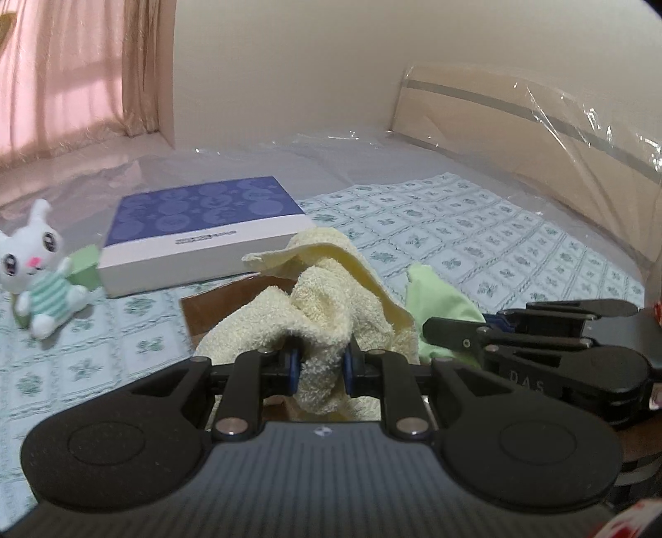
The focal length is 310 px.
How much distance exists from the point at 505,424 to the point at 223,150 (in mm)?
1159

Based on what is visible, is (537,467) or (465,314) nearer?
(537,467)

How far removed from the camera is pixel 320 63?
1235mm

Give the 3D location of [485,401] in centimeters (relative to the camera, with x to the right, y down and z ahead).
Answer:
(4.0, 3.4, 6.3)

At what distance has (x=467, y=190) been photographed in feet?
3.058

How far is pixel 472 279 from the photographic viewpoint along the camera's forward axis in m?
0.504

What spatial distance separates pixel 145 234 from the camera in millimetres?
444

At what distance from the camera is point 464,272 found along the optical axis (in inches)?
20.49

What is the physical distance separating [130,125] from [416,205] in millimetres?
1665

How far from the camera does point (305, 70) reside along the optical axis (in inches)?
47.91

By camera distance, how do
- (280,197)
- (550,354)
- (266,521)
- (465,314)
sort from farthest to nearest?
(280,197) → (465,314) → (550,354) → (266,521)

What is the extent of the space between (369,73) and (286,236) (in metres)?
1.371

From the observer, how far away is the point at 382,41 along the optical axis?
1327 millimetres

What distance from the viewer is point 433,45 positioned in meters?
1.323

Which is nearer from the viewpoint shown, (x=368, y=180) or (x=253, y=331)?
(x=253, y=331)

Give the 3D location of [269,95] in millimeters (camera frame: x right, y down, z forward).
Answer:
(-231, -728, 1194)

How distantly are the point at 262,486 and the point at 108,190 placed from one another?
941mm

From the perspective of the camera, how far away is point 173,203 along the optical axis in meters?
0.540

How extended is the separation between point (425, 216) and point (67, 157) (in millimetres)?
1736

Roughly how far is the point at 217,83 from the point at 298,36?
433mm

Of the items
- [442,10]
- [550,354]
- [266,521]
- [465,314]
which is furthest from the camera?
[442,10]

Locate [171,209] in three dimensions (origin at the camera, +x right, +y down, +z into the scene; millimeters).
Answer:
(-281, -98, 519)

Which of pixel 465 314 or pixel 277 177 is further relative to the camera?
pixel 277 177
